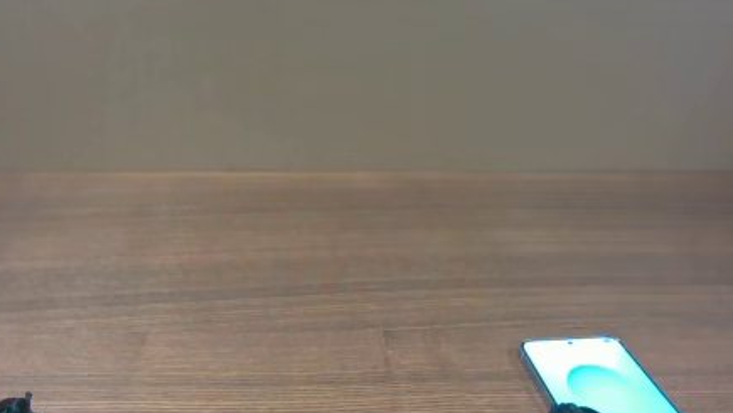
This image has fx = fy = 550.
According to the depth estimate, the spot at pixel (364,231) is 51.5 cm from the camera.
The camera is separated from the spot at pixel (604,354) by 37.1 cm.
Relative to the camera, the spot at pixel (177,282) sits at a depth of 41.9 cm.
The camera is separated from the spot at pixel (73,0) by 51.0 cm.
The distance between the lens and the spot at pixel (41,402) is 29.9 cm.
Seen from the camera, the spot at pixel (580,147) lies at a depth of 67.4 cm.
